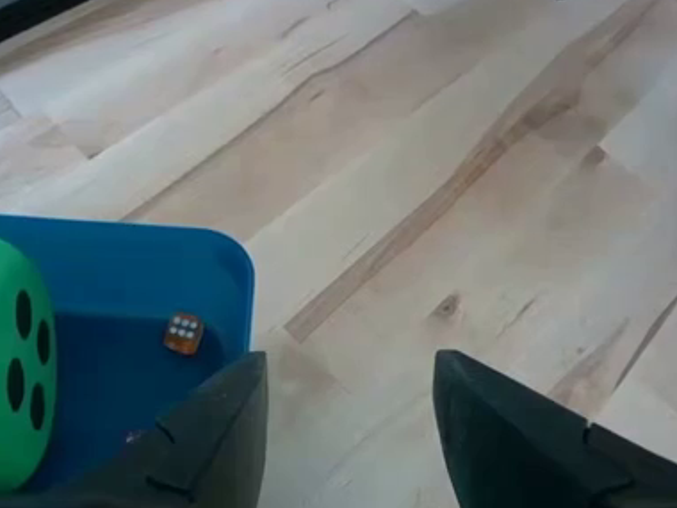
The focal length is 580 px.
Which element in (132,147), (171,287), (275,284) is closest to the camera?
(171,287)

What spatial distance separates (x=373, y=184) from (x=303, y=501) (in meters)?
0.17

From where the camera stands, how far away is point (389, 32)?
1.222 feet

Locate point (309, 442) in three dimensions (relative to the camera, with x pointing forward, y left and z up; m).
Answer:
(0.244, 0.013, -0.081)

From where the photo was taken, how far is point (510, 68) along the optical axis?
37.7 centimetres

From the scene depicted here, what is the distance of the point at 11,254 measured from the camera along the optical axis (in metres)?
0.19

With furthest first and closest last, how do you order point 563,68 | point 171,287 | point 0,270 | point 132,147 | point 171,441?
point 563,68 → point 132,147 → point 171,287 → point 0,270 → point 171,441

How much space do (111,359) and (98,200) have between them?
0.08 m

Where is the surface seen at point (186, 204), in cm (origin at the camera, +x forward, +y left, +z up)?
(28.8, 7.7, 2.5)

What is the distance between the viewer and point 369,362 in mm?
267

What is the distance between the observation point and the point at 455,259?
0.30 metres

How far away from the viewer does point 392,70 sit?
358mm

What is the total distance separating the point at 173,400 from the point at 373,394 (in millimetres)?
88

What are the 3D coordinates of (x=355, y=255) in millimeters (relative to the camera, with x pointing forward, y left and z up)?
(292, -8, -1)

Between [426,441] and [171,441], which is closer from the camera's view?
[171,441]

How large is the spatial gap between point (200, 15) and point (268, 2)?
45 millimetres

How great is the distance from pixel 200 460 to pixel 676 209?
35.6 cm

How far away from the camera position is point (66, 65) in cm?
31.5

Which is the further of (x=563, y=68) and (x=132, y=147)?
(x=563, y=68)

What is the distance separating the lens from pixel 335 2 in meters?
0.38

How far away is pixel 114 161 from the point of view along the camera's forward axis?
0.957ft

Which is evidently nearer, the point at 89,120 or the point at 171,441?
the point at 171,441

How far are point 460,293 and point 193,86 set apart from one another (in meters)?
0.19
